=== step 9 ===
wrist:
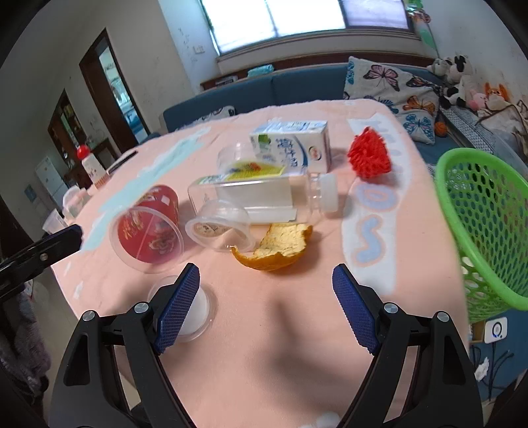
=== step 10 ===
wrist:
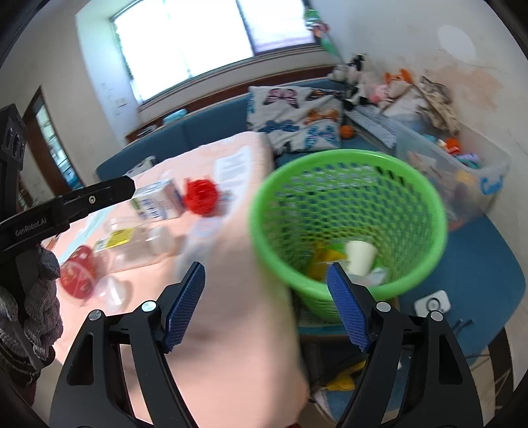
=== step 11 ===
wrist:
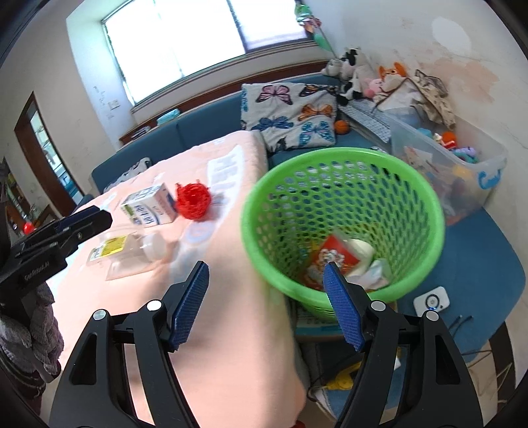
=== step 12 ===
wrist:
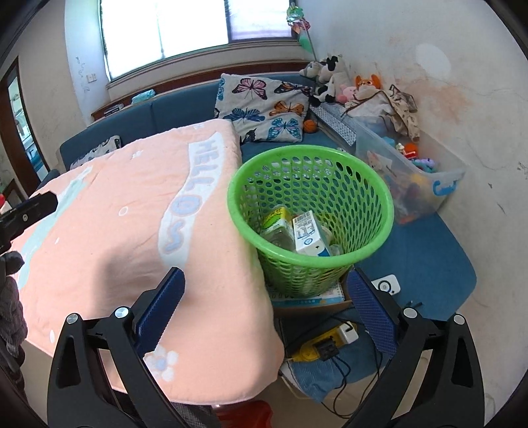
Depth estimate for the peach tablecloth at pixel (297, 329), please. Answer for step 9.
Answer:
Roughly 14 centimeters from the viewpoint.
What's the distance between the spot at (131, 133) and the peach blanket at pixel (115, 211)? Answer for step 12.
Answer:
Around 123 centimeters.
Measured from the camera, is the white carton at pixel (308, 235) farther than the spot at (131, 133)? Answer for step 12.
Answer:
no
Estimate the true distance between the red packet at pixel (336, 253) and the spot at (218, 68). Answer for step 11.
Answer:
Around 199 centimeters, point to point.
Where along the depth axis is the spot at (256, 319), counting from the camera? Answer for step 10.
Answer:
Maybe 18 centimeters.
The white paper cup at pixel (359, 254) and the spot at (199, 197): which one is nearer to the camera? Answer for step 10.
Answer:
The spot at (199, 197) is in front.
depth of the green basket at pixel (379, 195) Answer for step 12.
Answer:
It's roughly 31 centimeters from the lens.
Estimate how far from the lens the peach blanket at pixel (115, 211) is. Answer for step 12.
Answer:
Somewhere near 33 centimeters.
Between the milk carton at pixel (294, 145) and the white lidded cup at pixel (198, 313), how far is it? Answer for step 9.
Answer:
approx 23 centimeters
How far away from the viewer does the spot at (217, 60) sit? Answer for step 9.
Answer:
I'd say 168 centimeters.
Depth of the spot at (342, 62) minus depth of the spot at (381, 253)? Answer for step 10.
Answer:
Looks like 82 centimeters.
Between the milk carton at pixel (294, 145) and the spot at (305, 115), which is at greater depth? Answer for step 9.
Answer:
The spot at (305, 115), I'd say.
